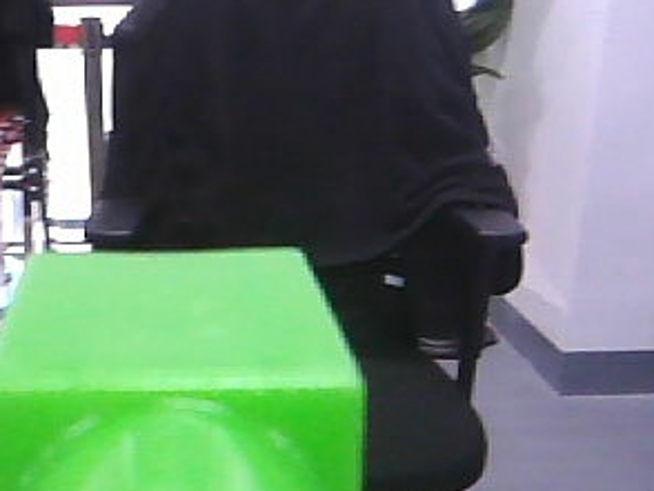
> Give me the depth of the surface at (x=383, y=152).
Its depth is about 70 inches.
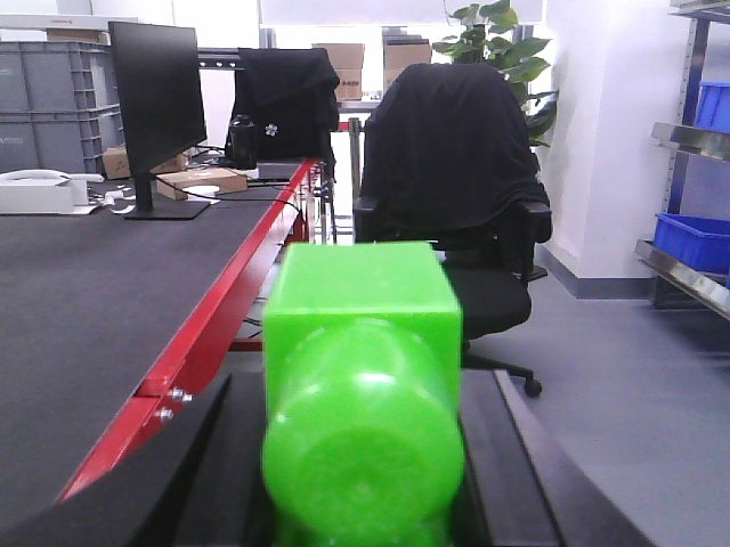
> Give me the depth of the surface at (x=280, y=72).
Its depth is about 85 inches.
